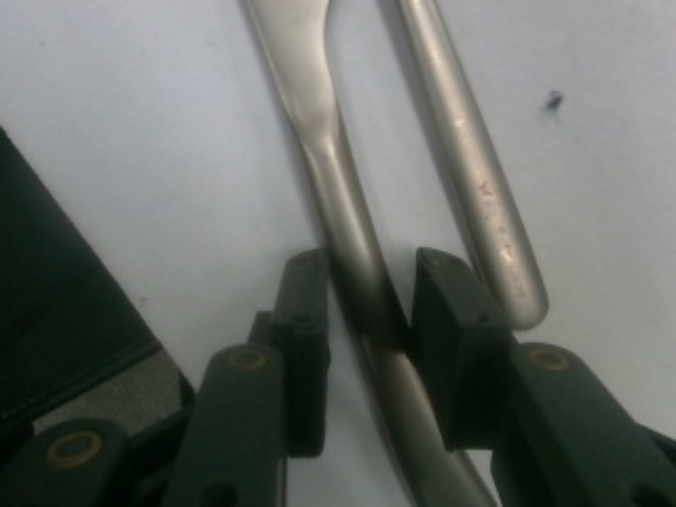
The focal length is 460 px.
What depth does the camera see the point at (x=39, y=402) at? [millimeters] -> about 203 millimeters
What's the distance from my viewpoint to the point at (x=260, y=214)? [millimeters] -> about 106 millimeters
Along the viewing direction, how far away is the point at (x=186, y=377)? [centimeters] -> about 11.3 centimeters
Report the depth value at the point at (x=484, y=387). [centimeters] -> about 7.2 centimeters
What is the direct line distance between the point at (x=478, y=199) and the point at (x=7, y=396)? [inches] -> about 8.4 inches
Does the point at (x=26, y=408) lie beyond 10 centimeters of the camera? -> yes
